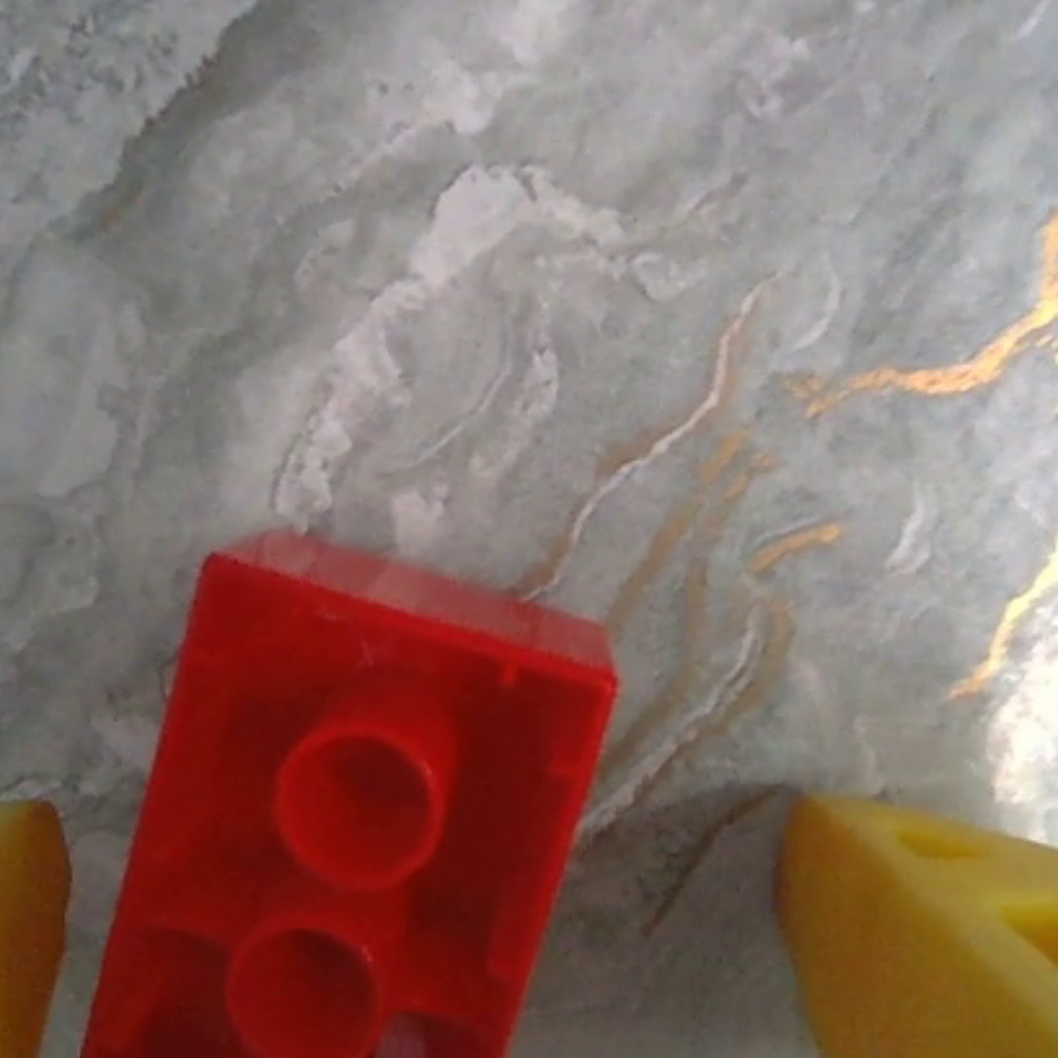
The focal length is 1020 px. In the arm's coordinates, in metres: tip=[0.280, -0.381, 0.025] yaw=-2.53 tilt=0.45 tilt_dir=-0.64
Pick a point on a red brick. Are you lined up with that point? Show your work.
Red brick: pixel (355, 862)
Going straight down, the gripper lands at: (420, 856)
Gap right in the picture ≈ -0.002 m
Gap up in the picture ≈ 0.006 m
Picture right, in the arm's axes = (cos(yaw), sin(yaw)) = (cos(-2.53), sin(-2.53)) = (-0.819, -0.574)
Picture up, in the arm's axes = (-sin(yaw), cos(yaw)) = (0.574, -0.819)
Move = gap right × picture right + gap up × picture up = -0.002 × (-0.819, -0.574) + 0.006 × (0.574, -0.819) = (0.005, -0.004) m
Target = tip + move = (0.280, -0.381) + (0.005, -0.004) = (0.285, -0.385) m
Length of the move = √(0.005² + (-0.004)²) = 0.006 m
Lined up (within 0.02 m)? 0.006 < 0.02, so yes
